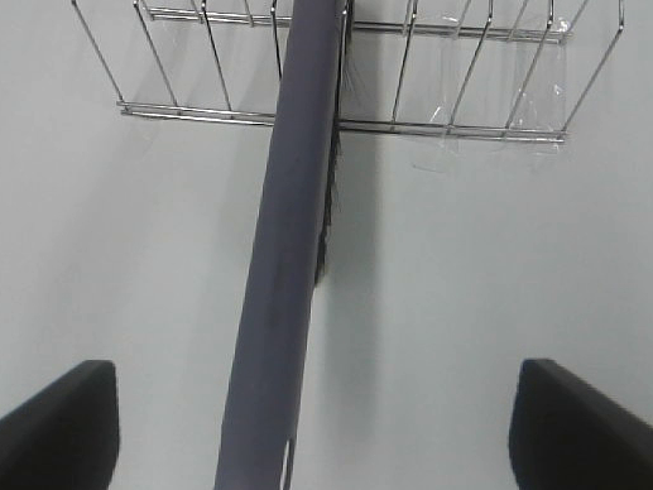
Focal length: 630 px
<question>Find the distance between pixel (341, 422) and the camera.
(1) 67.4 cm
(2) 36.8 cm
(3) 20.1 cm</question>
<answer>(2) 36.8 cm</answer>
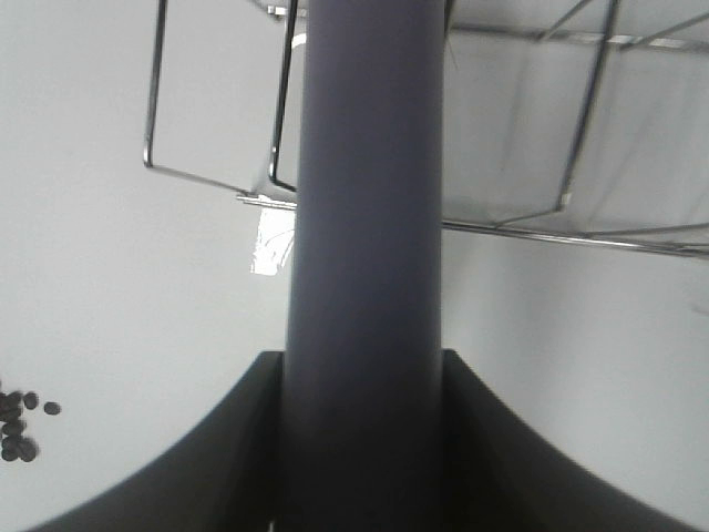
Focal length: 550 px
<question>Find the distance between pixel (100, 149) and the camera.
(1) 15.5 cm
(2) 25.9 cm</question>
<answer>(2) 25.9 cm</answer>
